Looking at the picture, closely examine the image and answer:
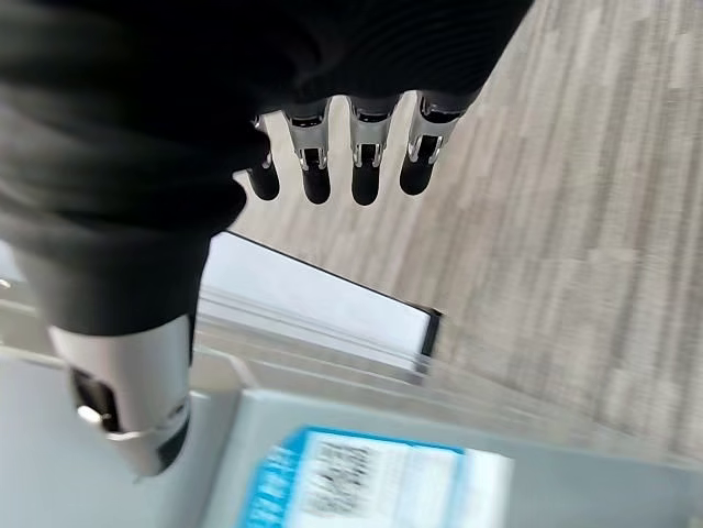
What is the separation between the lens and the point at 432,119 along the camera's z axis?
0.125 meters

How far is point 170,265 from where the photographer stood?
54 mm

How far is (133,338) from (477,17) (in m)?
0.083

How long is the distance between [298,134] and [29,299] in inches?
5.47

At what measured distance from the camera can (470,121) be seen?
0.935m

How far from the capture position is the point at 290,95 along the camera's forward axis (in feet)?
0.204

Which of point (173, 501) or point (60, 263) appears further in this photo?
point (173, 501)

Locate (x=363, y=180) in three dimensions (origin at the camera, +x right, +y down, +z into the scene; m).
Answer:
(0.015, -0.052, 0.185)

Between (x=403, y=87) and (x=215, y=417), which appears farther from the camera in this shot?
(x=215, y=417)

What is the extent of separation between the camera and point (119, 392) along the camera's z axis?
0.199 feet

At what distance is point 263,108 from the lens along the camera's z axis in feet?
0.190

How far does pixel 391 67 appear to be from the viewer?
0.230ft

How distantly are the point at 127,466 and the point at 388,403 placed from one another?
0.344 ft

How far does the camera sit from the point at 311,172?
0.602 feet

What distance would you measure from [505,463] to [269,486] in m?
0.134

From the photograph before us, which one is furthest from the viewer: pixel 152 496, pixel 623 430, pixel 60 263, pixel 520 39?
pixel 520 39

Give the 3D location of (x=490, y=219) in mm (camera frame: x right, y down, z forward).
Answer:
(367, -141, 816)

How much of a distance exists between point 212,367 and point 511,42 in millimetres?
1146

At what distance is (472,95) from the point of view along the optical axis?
0.089 m

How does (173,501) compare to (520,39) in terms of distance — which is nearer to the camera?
(173,501)

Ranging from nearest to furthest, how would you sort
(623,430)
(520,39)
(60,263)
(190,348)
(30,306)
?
1. (60,263)
2. (190,348)
3. (30,306)
4. (623,430)
5. (520,39)

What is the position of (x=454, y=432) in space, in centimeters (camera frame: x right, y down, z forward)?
(6.0, 7.7, 17.3)

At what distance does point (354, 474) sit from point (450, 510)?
0.063 m
